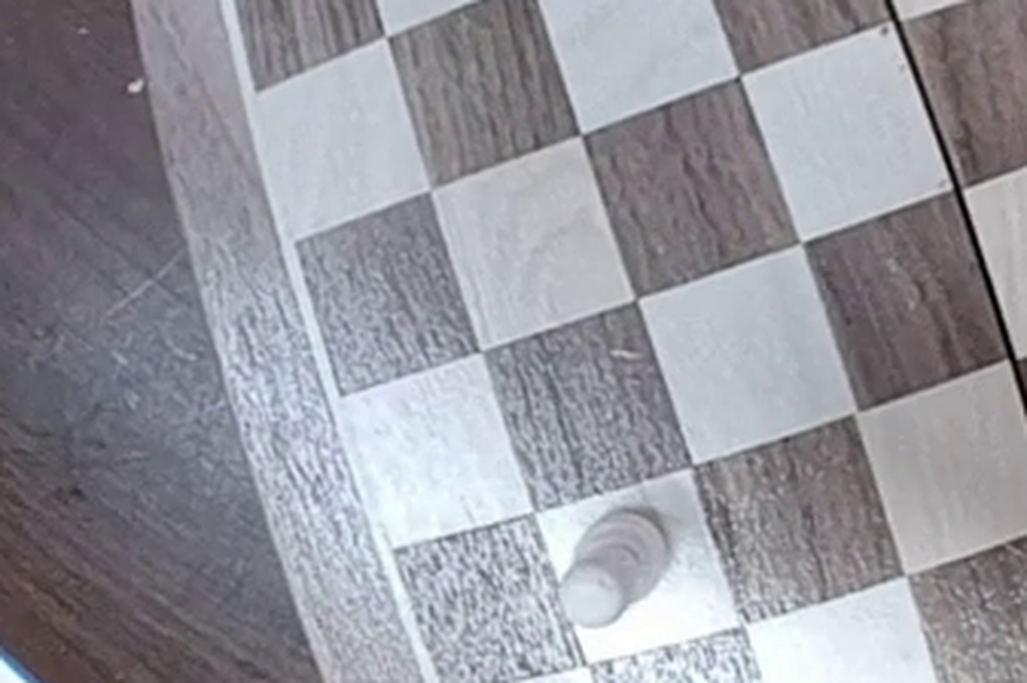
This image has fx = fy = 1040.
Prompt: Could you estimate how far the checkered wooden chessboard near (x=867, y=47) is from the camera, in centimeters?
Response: About 17.4 cm from the camera.

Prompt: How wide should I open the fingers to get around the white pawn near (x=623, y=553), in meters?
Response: 0.015 m

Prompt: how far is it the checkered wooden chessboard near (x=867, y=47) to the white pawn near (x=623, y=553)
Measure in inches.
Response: Close to 3.8 in.

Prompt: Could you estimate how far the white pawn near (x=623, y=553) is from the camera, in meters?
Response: It's 0.171 m away.

